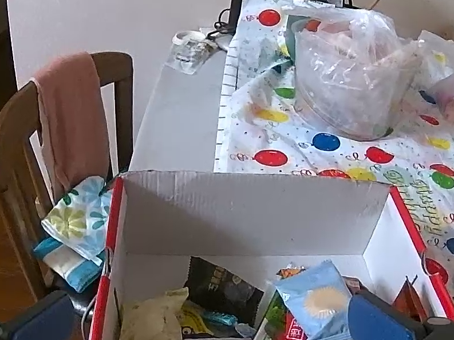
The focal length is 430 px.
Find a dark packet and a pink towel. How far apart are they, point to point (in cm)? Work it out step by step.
Dark packet: at (222, 286), depth ≈ 38.7 cm
Pink towel: at (67, 115), depth ≈ 76.3 cm
Offset in the image plane ≈ 36.2 cm
Depth offset = 76.3 - 38.7 = 37.6 cm
Total distance = sqrt(offset in the image plane^2 + depth offset^2) = sqrt(36.2^2 + 37.6^2) = 52.2 cm
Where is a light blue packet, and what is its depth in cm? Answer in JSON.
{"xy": [316, 303], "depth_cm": 33.3}
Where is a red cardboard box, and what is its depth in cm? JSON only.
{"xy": [251, 206], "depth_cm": 42.4}
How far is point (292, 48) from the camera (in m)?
0.849
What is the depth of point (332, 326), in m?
0.315
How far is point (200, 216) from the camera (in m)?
0.428
